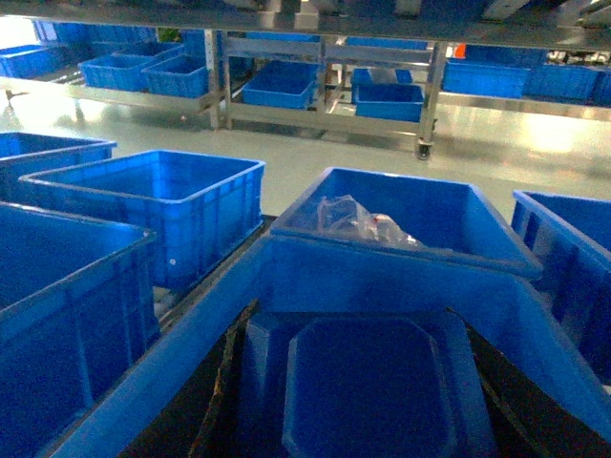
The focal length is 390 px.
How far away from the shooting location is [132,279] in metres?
0.45

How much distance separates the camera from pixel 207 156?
39.68 inches

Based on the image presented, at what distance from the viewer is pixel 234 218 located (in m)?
0.84

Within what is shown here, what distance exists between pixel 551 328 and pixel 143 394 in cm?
34.3

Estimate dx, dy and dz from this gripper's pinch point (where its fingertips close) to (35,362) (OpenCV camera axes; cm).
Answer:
(-25.5, 8.7, 24.1)

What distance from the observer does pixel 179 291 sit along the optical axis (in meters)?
0.66

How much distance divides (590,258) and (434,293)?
0.807 ft

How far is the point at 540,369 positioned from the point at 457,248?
0.52 metres

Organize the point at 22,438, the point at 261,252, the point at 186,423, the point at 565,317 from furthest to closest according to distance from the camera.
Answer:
the point at 565,317 > the point at 261,252 > the point at 22,438 > the point at 186,423

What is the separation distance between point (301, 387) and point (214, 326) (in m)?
0.31

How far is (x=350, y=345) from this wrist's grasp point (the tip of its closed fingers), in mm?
31

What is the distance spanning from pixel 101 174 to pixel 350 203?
550 mm

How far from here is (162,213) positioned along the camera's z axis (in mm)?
614

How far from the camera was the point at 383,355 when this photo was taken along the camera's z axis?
68mm

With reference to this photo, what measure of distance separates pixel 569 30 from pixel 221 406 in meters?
0.87

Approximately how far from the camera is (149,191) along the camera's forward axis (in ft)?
3.33

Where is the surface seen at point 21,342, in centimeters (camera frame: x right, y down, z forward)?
(-24.6, 8.7, 32.5)

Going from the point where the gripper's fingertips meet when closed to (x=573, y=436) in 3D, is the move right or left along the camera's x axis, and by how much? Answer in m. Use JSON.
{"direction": "right", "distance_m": 0.032}

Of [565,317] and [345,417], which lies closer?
[345,417]

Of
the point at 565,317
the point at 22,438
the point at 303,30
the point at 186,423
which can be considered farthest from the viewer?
the point at 303,30

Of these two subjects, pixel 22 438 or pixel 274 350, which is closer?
pixel 274 350

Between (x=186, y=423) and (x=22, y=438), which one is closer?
(x=186, y=423)

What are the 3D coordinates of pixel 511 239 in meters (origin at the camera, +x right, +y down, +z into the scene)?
(0.288, 0.000, 0.561)

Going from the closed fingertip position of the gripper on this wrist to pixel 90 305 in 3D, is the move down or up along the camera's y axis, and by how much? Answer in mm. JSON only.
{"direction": "down", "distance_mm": 46}

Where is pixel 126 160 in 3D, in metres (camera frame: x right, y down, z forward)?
(-0.444, -0.186, 0.913)

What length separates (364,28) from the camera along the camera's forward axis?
2.430ft

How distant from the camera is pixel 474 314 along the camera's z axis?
1.547ft
